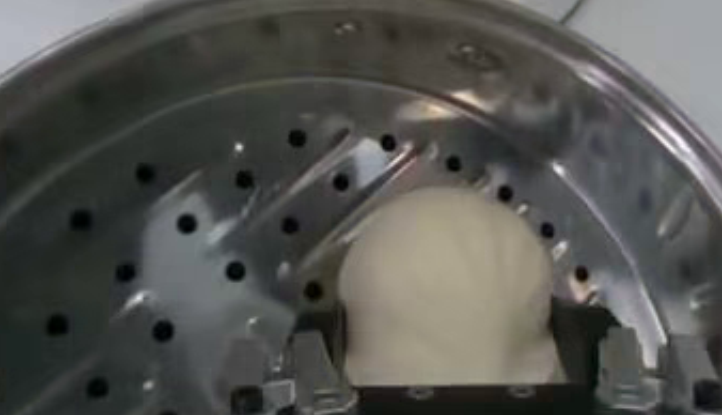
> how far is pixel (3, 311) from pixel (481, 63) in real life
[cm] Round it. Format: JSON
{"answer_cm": 17}
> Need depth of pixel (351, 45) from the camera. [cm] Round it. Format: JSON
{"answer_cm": 24}
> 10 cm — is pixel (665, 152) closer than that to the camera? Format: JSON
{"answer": false}
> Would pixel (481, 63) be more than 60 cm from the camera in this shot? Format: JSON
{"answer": false}
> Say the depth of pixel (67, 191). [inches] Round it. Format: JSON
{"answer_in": 9}
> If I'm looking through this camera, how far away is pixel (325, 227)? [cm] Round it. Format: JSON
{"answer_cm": 26}
